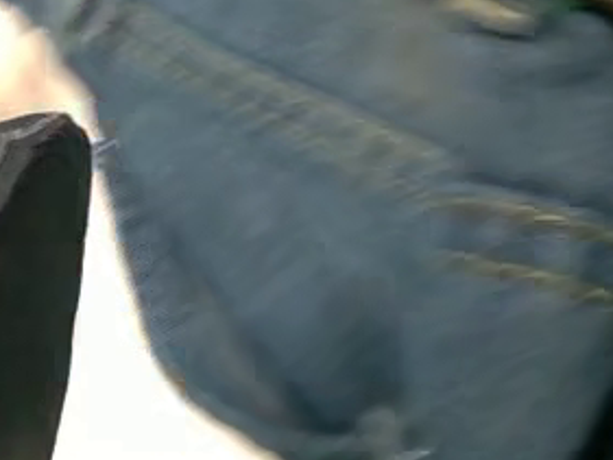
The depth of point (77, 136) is 0.094 m.
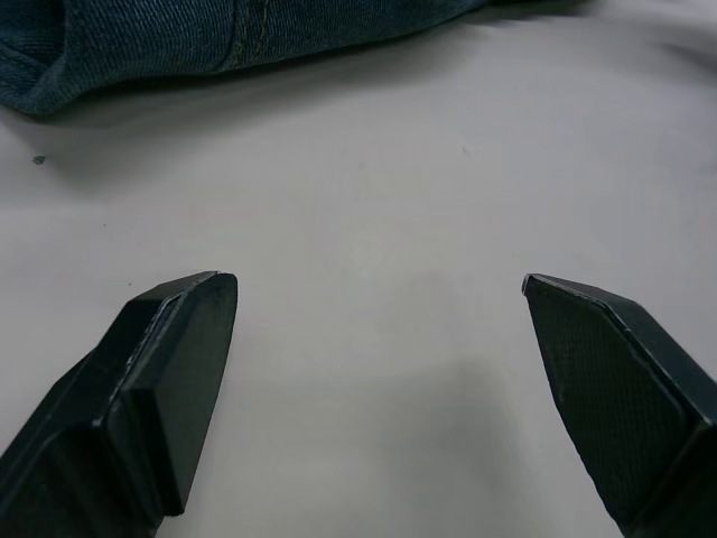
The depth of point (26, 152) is 0.148 m.
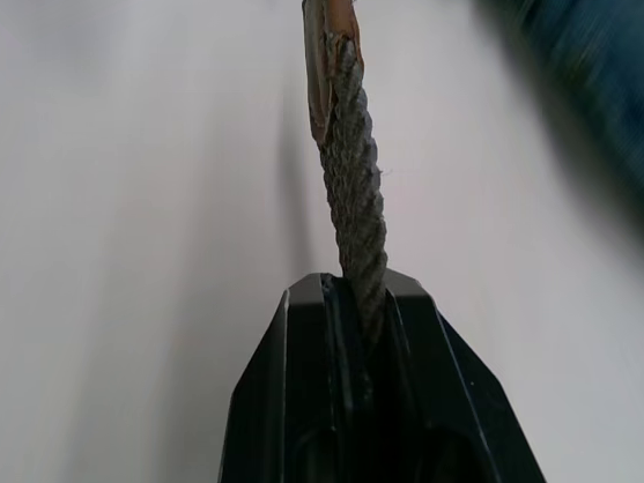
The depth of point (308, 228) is 0.175 m.
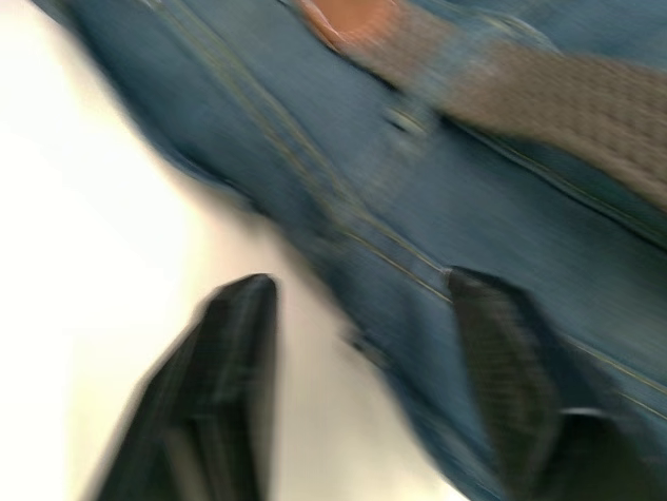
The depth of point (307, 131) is 0.134 m.
